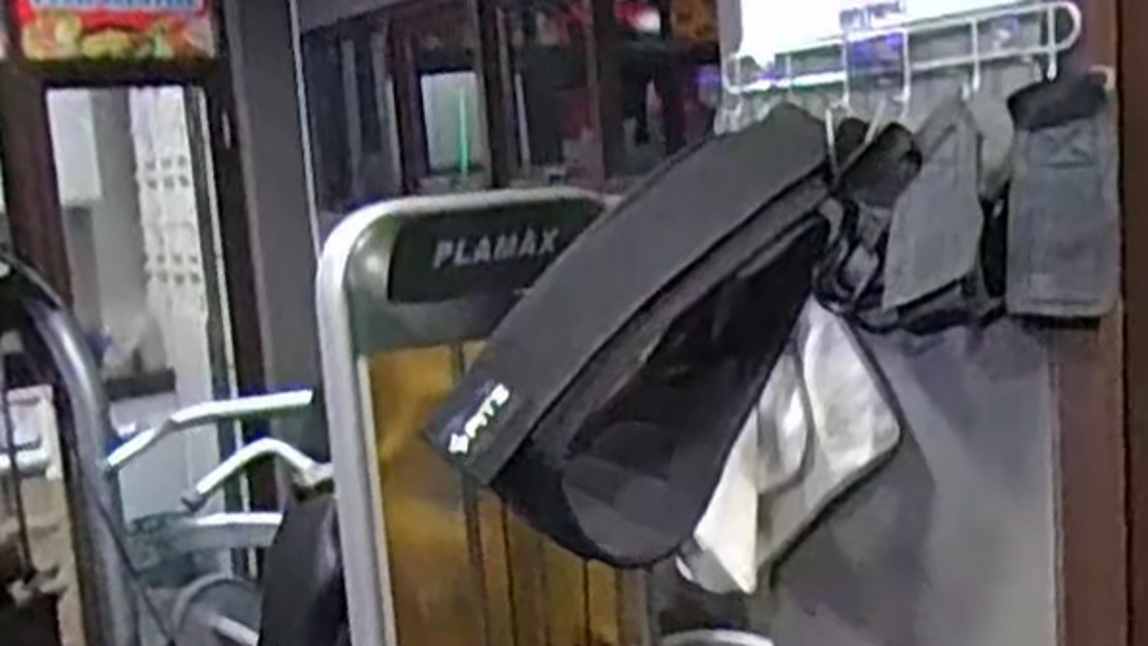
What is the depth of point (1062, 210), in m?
0.86
